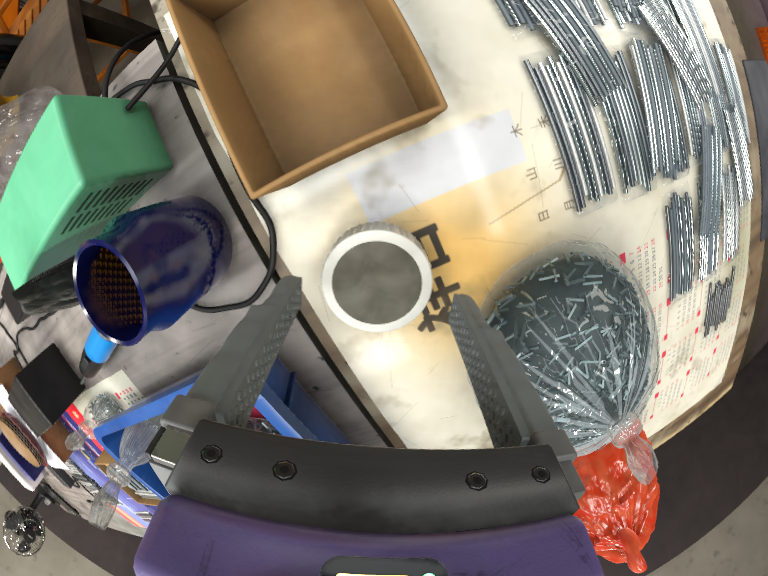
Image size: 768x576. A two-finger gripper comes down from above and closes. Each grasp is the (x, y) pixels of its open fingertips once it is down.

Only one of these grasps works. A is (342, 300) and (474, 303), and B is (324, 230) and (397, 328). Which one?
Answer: B

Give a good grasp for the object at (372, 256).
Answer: [[308, 271], [446, 275]]

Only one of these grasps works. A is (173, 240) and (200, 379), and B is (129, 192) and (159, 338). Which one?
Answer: B

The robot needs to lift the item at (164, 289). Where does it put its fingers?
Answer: [[110, 201], [179, 340]]

